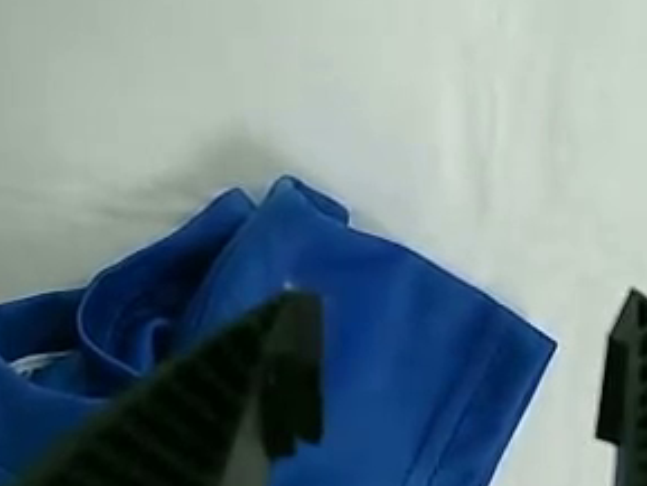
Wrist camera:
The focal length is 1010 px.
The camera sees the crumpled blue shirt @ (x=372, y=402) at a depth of 261 mm.
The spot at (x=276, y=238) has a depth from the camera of 243 mm.
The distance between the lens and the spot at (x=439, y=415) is 265 mm.
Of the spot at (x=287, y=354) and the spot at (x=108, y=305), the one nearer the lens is the spot at (x=287, y=354).
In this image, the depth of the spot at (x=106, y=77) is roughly 278 mm.
